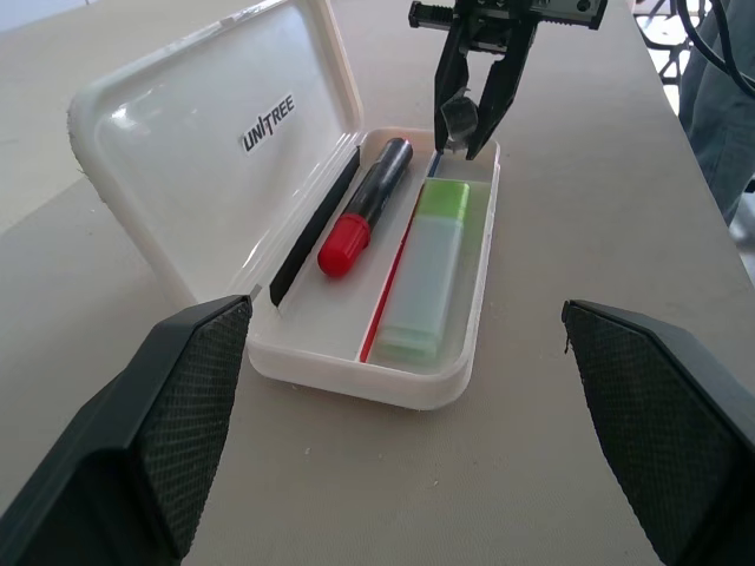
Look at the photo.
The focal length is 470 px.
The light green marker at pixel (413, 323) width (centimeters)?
2.4
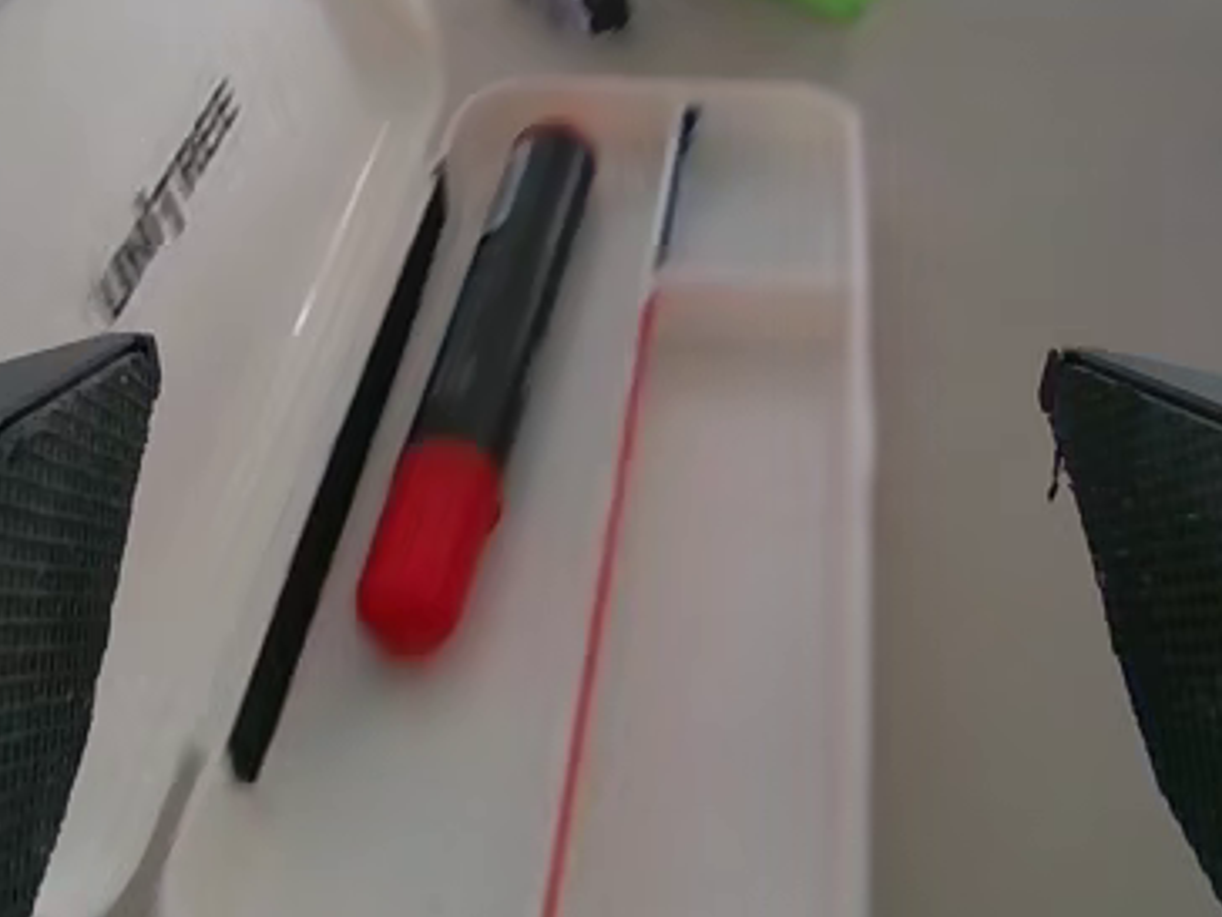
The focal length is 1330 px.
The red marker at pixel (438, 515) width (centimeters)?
1.6
